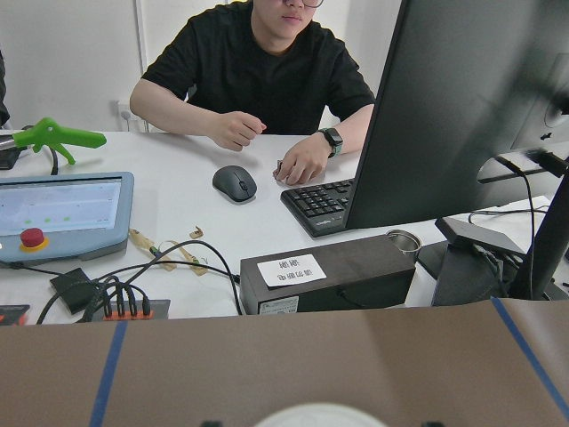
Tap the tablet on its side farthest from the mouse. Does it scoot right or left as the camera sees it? Right
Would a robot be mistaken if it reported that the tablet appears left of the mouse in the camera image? No
